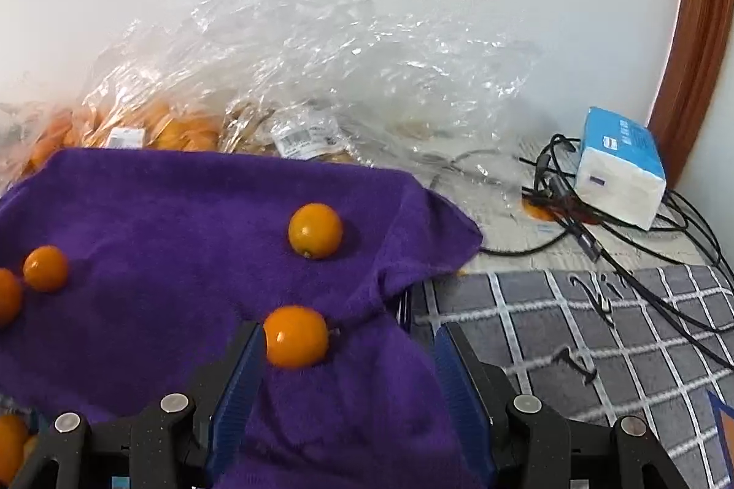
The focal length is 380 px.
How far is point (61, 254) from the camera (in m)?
0.20
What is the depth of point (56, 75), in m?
0.35
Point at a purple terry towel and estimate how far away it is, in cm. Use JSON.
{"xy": [174, 243], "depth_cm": 24.3}
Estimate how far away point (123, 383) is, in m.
0.16
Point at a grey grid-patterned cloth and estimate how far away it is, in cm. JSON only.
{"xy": [518, 318], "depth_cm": 20.7}
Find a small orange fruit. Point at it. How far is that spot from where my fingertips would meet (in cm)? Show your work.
Where the fingertips would meet: at (353, 337), depth ≈ 12.9 cm
Small orange fruit: at (297, 335), depth ≈ 17.1 cm
Forward = object depth - fingertip depth = 17.1 - 12.9 = 4.2 cm
Right of the fingertips ≈ -2.6 cm
Down from the fingertips ≈ 1.1 cm
Total distance = sqrt(forward^2 + right^2 + down^2) = sqrt(4.2^2 + (-2.6)^2 + 1.1^2) = 5.1 cm
